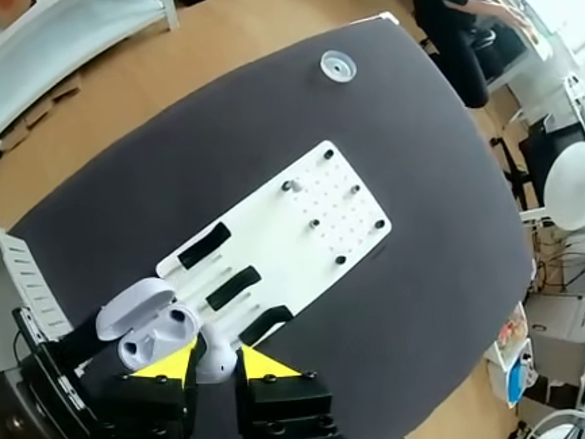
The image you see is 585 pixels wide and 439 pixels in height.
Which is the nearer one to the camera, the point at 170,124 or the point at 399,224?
the point at 170,124

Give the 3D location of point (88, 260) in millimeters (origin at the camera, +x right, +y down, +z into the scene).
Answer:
(-269, 51, 308)

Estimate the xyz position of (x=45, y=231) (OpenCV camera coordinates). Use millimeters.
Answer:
(-349, 9, 297)

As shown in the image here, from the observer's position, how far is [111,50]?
1.094 meters

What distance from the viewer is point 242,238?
1.164ft

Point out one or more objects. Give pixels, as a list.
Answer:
- small white earbud (212, 365)

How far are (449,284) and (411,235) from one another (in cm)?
11.9

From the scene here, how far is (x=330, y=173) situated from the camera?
1.303 feet

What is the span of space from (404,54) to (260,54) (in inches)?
38.43

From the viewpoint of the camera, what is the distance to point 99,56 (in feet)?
3.528

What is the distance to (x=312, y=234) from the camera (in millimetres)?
377

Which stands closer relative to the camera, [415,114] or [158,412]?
[158,412]

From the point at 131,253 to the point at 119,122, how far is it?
3.398 ft

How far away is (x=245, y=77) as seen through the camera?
40.0 cm

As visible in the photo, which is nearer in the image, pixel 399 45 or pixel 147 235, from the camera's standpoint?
pixel 147 235

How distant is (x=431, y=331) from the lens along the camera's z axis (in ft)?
1.354

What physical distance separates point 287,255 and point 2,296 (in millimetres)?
457

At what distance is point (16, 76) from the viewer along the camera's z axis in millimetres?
802
